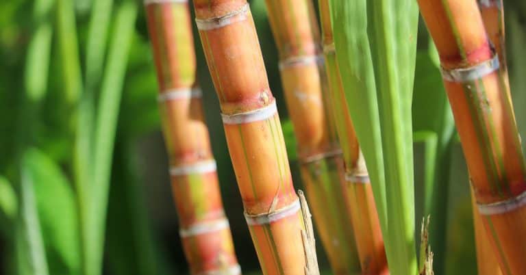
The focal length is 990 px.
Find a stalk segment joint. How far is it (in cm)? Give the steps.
Location: (471, 71)
Opposite edges: (443, 78), (499, 64)
Apparent size = √((499 - 443)² + (78 - 64)²) = 58 px
Real size ≈ 3.7 cm
Depth = focal length × real size / apparent size = 990 × 3.7 / 58 = 63.2 cm
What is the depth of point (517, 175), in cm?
65.0
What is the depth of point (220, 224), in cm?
92.8
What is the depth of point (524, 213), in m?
0.653
